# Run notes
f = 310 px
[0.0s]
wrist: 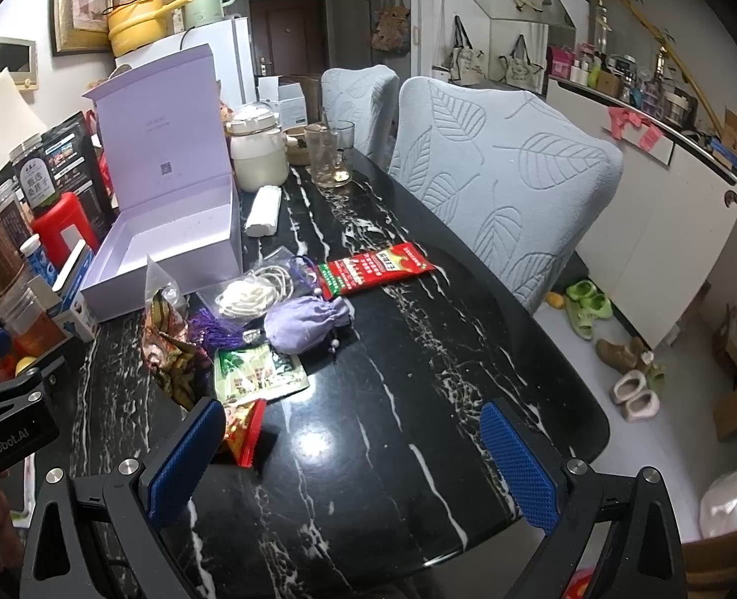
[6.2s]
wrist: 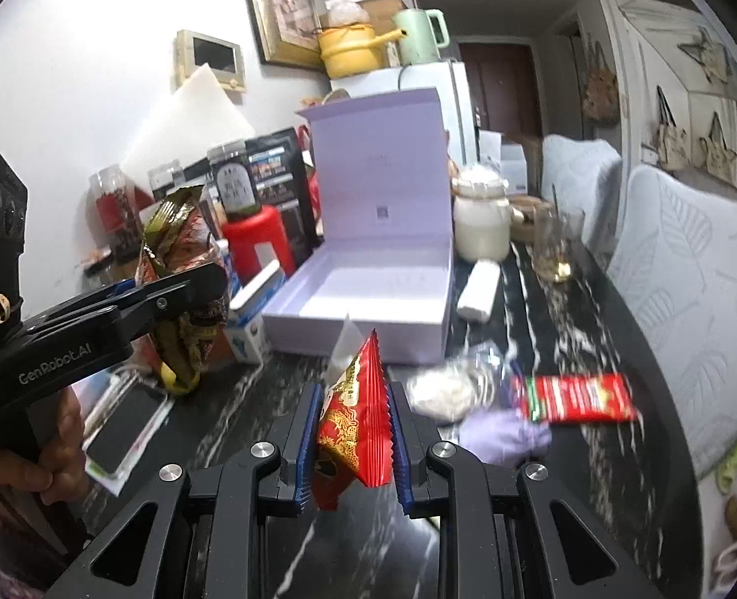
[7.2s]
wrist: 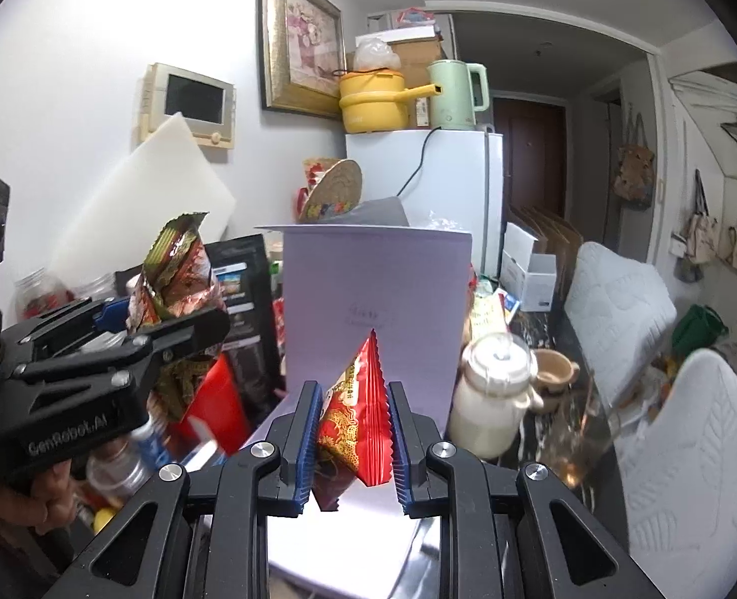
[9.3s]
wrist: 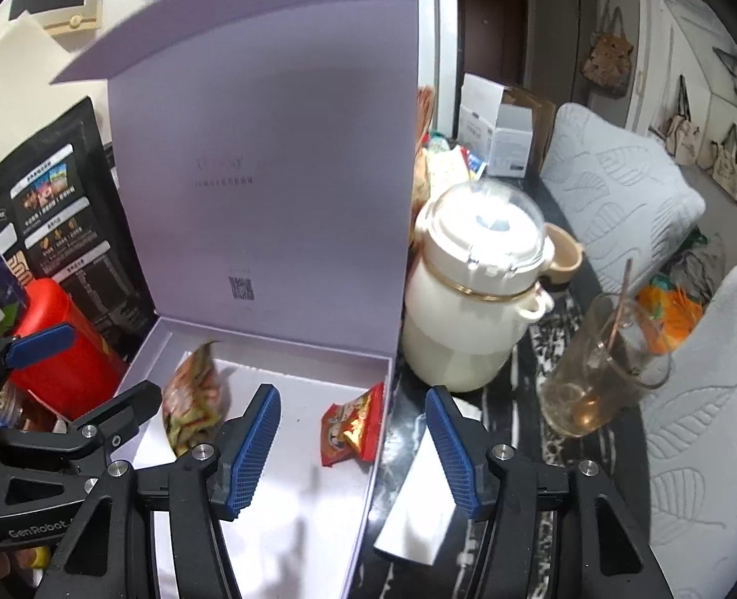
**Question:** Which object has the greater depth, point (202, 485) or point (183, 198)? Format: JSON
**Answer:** {"answer": "point (183, 198)"}

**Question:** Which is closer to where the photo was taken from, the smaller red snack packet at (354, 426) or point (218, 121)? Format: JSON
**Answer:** {"answer": "point (218, 121)"}

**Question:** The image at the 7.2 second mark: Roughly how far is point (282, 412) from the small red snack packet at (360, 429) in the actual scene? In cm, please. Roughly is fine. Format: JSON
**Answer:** {"answer_cm": 35}

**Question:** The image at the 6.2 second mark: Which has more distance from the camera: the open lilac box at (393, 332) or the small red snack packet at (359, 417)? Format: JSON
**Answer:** {"answer": "open lilac box"}

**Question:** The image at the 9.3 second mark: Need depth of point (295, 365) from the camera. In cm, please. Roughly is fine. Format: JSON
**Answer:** {"answer_cm": 25}

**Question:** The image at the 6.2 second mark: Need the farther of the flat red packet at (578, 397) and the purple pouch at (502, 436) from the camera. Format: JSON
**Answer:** {"answer": "flat red packet"}

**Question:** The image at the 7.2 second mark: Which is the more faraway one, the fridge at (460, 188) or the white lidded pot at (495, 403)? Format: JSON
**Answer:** {"answer": "fridge"}

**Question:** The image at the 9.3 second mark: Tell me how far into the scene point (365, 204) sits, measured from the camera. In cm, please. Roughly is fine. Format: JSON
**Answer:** {"answer_cm": 16}

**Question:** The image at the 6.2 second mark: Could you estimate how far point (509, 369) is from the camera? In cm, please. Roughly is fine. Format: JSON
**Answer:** {"answer_cm": 30}

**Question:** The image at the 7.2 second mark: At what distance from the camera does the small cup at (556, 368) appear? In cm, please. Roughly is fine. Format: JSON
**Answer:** {"answer_cm": 42}

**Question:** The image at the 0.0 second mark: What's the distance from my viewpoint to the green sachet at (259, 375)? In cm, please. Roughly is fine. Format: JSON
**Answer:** {"answer_cm": 25}

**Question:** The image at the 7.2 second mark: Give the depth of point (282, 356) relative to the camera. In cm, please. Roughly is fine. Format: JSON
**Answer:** {"answer_cm": 45}

